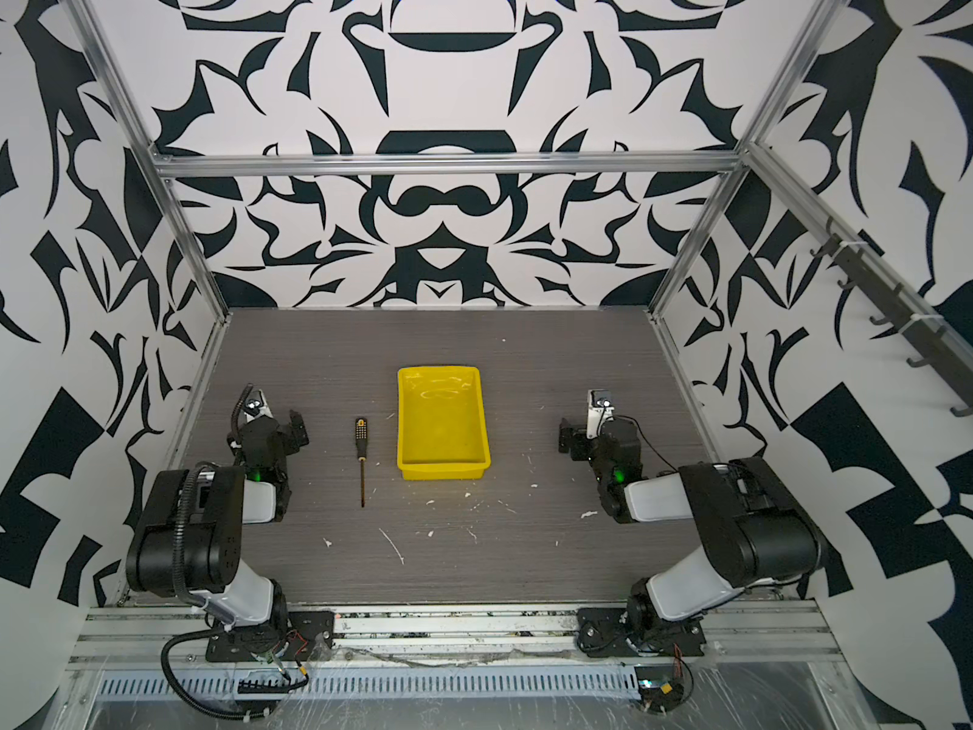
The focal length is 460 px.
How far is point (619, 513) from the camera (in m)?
0.71
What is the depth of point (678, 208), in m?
1.05
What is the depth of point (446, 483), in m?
0.92
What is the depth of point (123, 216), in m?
0.89
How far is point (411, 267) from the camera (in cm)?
118.1
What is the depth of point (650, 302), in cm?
127.5
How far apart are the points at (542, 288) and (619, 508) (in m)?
0.67
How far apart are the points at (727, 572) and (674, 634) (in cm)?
29.4
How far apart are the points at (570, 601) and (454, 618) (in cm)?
20.1
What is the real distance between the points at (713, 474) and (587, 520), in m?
0.41
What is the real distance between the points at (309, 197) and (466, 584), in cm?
85.3
